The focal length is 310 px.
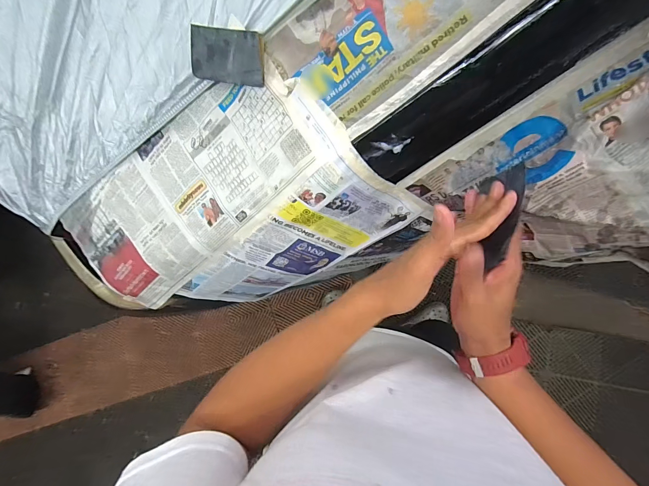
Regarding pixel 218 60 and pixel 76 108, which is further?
pixel 76 108

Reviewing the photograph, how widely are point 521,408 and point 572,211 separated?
284 mm

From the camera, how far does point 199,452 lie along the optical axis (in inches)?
10.67

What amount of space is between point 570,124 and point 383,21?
0.879ft

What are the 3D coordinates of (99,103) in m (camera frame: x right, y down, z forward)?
(-0.442, -0.275, 0.615)

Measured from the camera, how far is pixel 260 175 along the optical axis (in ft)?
1.704

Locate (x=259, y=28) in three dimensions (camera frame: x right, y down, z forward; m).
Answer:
(-0.091, -0.300, 0.439)

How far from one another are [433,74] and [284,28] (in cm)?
21.6

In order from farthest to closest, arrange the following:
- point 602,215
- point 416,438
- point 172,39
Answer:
point 172,39
point 602,215
point 416,438

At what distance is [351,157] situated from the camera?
44.6 cm

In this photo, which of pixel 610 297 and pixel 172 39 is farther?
pixel 610 297

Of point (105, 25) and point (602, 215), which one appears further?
point (105, 25)

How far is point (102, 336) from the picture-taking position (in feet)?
5.159

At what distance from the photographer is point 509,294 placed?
1.084ft

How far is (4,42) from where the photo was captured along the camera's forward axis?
0.704m

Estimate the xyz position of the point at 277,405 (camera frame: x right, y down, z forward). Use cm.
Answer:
(-5.0, 17.4, 33.6)

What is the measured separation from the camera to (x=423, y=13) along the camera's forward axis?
36.4 cm

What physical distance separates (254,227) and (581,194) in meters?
0.488

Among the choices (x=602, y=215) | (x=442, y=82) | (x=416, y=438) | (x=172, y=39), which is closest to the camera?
(x=416, y=438)

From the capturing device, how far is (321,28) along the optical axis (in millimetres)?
415

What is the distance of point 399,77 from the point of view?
394 mm

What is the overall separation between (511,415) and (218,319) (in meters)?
1.409

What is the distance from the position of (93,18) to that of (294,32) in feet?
1.463
